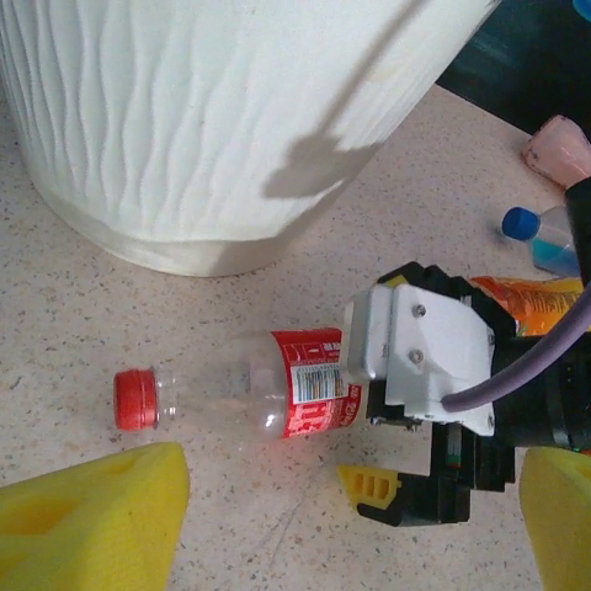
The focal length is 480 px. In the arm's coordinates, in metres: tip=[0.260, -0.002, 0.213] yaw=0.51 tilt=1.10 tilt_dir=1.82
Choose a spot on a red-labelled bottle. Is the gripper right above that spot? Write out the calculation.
Red-labelled bottle: at (241, 400)
Where the gripper would land: (177, 545)
Error right in the image ≈ 0.013 m
Error up in the image ≈ 0.068 m
Image right, in the arm's axes = (cos(yaw), sin(yaw)) = (cos(0.51), sin(0.51)) = (0.873, 0.488)
Image up, in the arm's axes = (-sin(yaw), cos(yaw)) = (-0.488, 0.873)
Move = error right × image right + error up × image up = 0.013 × (0.873, 0.488) + 0.068 × (-0.488, 0.873) = (-0.022, 0.066) m
Goal = tip + move = (0.260, -0.002) + (-0.022, 0.066) = (0.238, 0.064) m
Distance to move = √((-0.022)² + 0.066²) = 0.070 m
Lined up (within 0.02 m)? 0.070 ≥ 0.02, so no
